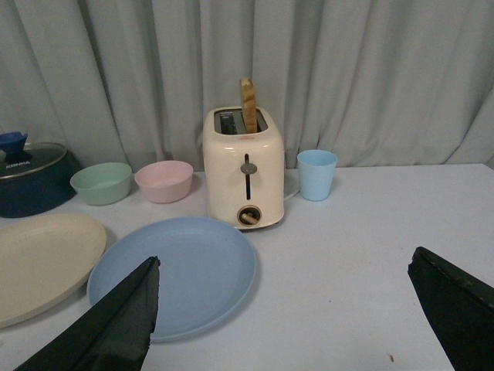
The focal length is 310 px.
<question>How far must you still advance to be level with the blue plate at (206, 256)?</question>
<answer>0.282 m</answer>
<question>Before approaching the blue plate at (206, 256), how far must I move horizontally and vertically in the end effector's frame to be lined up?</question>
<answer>Left 0.072 m, down 0.258 m</answer>
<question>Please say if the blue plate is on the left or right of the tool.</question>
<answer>Left</answer>
